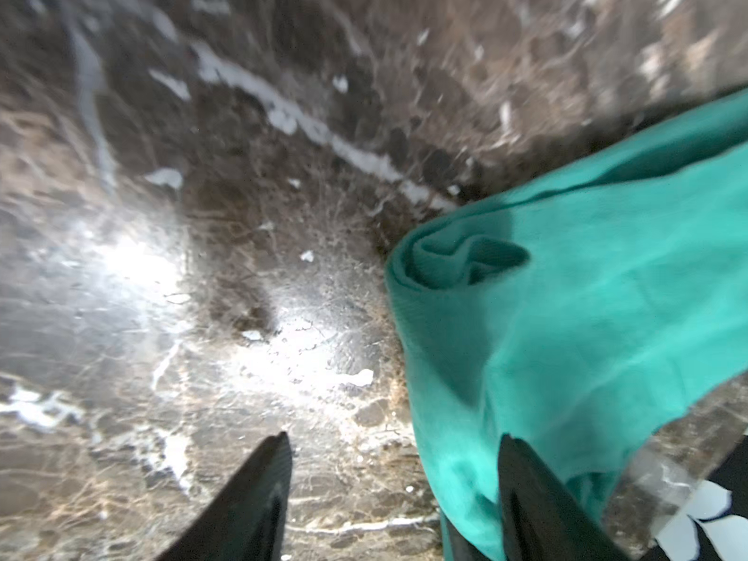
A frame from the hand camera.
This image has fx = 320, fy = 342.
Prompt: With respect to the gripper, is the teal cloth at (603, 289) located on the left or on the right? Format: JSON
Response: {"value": "right"}

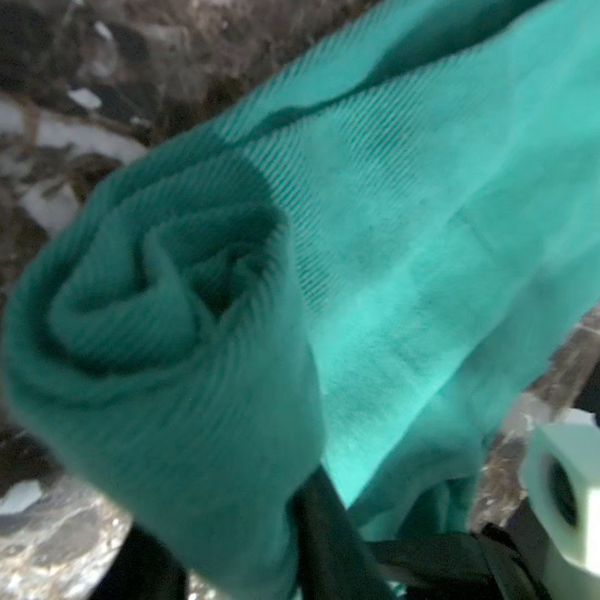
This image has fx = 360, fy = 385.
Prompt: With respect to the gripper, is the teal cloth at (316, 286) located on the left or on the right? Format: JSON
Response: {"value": "right"}

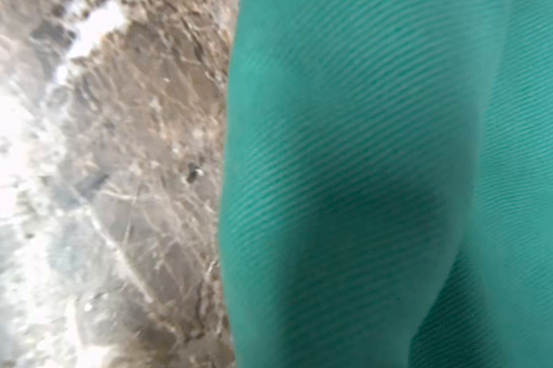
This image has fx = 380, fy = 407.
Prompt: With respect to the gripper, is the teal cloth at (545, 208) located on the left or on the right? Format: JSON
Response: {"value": "right"}

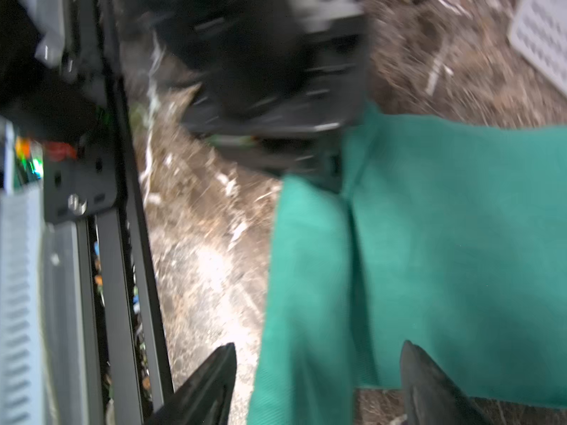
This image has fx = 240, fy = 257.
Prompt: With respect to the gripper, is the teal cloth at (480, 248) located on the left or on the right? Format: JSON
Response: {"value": "right"}

